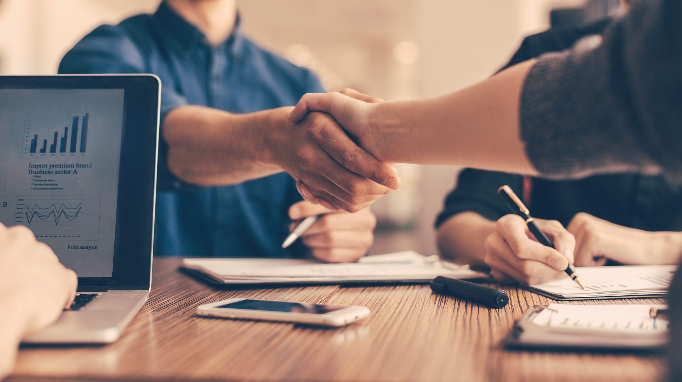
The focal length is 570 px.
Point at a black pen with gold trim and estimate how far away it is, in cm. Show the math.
Position in the image: (532, 225)
Edges: (501, 187), (584, 288)
Size in the image = √((584 − 501)² + (288 − 187)²) = 131 px
Actual size ≈ 13.4 cm
Depth = focal length × actual size / size in the image = 570 × 13.4 / 131 = 58.3 cm
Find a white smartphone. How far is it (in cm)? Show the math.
Position in the image: (283, 312)
Edges: (196, 308), (368, 314)
Size in the image = √((368 − 196)² + (314 − 308)²) = 172 px
Actual size ≈ 13.3 cm
Depth = focal length × actual size / size in the image = 570 × 13.3 / 172 = 44.1 cm
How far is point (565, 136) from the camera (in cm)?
37.9
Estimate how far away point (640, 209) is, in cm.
79.8
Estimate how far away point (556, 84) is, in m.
0.386
